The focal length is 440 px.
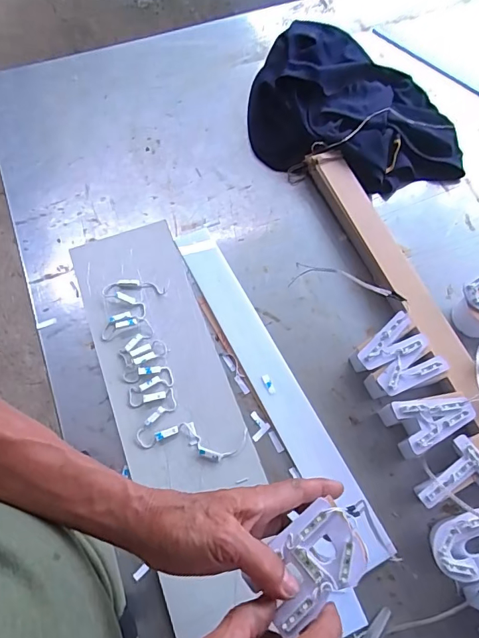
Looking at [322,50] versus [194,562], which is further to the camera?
[322,50]

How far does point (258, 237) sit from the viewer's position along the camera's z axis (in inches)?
24.19

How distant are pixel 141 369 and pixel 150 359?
1.6cm

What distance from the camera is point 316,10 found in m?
0.831

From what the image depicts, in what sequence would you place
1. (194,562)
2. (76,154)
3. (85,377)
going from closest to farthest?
(194,562), (85,377), (76,154)

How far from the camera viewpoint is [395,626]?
1.422 ft

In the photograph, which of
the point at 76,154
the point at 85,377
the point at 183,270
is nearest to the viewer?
the point at 85,377

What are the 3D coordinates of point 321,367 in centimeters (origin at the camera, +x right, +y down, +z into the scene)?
(10.1, 6.0, 54.0)

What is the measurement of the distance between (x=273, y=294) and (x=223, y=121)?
0.317m

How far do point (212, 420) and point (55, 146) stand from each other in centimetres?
49.7

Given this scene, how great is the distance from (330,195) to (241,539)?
48.7cm

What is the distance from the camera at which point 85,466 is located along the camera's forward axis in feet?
1.078

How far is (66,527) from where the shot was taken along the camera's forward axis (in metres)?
0.329

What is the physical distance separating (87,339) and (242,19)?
0.641 meters

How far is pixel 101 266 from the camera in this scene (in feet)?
1.926

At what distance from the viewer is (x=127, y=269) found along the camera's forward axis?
58.2 cm

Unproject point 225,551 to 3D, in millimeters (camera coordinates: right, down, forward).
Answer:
(-10, 155, 292)

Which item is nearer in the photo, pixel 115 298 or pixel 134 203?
pixel 115 298

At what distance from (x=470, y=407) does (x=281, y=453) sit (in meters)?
0.212

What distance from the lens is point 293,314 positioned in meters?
0.569

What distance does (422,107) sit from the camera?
70.8 cm

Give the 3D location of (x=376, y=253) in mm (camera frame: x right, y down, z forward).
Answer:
(184, -89, 587)

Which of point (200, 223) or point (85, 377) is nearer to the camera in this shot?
point (85, 377)
